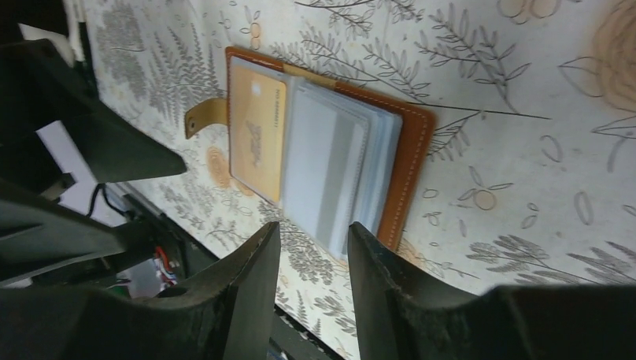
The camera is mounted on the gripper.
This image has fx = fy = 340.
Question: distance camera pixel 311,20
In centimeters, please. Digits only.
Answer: 18.6

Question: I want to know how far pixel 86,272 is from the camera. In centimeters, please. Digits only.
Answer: 41.3

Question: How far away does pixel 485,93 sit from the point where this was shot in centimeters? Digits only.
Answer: 13.6

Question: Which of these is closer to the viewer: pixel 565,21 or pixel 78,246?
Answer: pixel 565,21

